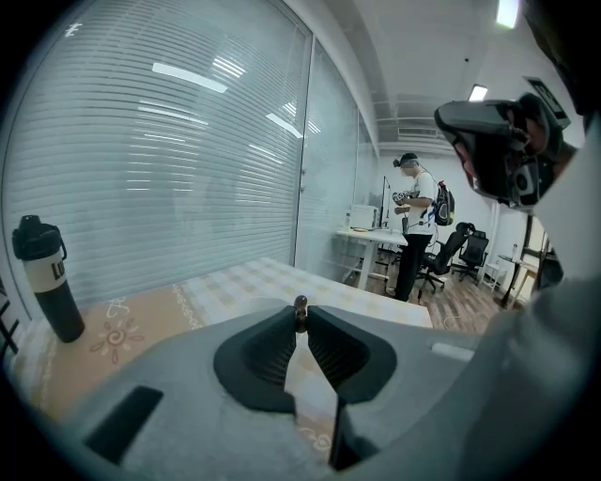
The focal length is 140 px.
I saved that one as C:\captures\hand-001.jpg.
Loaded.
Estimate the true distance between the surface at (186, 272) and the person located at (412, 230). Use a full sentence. The vector from the surface at (186, 272) to the person located at (412, 230) has a length of 66.7 in.
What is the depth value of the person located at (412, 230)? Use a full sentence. Seen from the camera, the person located at (412, 230) lies at a depth of 47.1 in.
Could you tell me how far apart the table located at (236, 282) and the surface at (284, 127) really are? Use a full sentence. Taking depth into account, the table located at (236, 282) and the surface at (284, 127) are 27.2 in apart.
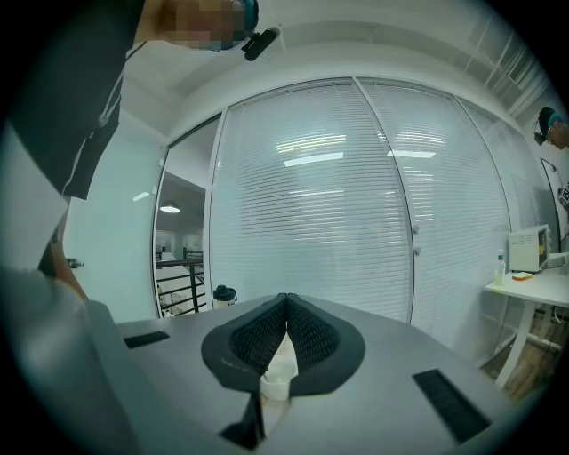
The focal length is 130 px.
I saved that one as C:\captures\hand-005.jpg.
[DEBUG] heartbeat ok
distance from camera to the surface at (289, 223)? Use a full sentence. The distance from the camera to the surface at (289, 223) comes out to 25.6 in.
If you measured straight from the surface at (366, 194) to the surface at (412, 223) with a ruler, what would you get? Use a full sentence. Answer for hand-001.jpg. The straight-line distance between the surface at (366, 194) and the surface at (412, 223) is 49.9 in.
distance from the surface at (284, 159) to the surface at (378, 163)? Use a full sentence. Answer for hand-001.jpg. A string stretched from the surface at (284, 159) to the surface at (378, 163) would measure 150.2 in.
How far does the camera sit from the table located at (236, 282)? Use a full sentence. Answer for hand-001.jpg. Measured from the camera, the table located at (236, 282) is 15.2 in away.
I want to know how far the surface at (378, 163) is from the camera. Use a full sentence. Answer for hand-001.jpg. The distance between the lens and the surface at (378, 163) is 128.7 in.
